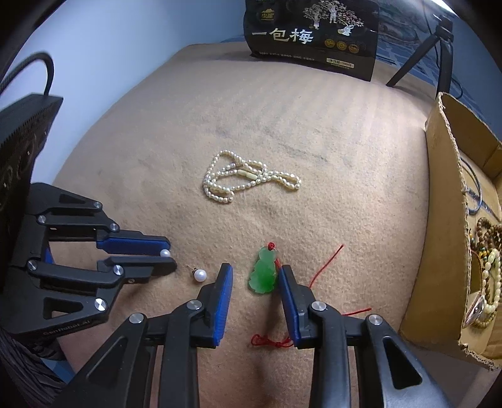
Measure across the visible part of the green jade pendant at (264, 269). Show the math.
Actual size: about 3.0 cm
Endpoints: (260, 293), (268, 249)
Size in pixels = sqrt((268 - 260)^2 + (293 - 249)^2) = 45 px
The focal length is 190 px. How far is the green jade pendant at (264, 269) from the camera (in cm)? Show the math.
Distance from the camera = focal length * actual size / size in pixels = 190 * 3.0 / 45 = 12.7 cm
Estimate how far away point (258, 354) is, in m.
0.10
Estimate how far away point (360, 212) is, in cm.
12.9
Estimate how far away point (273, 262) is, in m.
0.12
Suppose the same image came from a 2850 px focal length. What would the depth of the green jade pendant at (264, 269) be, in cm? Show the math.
Distance from the camera = focal length * actual size / size in pixels = 2850 * 3.0 / 45 = 190.0 cm
